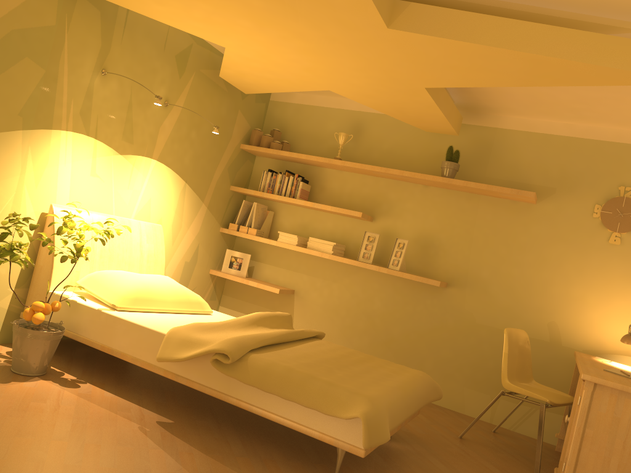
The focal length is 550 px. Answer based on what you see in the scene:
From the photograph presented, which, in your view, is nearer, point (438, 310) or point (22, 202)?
point (22, 202)

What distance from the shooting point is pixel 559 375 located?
4.07 m

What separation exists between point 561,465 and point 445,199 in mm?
2241

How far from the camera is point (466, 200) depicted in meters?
4.49

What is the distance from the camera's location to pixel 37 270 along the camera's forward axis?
10.9 feet

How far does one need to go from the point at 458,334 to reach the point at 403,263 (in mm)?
710

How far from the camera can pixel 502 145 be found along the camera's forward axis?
4417 millimetres

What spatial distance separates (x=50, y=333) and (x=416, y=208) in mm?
2962

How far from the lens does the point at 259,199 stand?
5.28 metres

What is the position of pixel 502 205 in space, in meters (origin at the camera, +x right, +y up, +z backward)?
(1.49, 0.25, -4.37)

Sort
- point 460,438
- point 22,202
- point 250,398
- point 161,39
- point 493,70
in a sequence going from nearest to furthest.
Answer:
point 250,398
point 493,70
point 22,202
point 460,438
point 161,39

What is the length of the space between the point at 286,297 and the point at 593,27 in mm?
3275

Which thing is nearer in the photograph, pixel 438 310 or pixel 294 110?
pixel 438 310

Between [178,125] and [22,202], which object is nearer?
[22,202]

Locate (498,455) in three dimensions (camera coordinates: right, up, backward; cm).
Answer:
(116, -139, -346)

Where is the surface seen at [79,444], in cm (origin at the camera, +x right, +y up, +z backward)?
(-97, -86, -224)

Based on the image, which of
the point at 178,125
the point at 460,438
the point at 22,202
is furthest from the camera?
the point at 178,125

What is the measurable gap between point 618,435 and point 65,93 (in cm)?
357

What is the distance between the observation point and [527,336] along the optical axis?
3866 millimetres

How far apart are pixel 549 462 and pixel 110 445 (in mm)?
2766

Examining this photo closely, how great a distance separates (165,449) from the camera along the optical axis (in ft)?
7.83

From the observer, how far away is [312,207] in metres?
4.83

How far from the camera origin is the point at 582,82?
279 centimetres
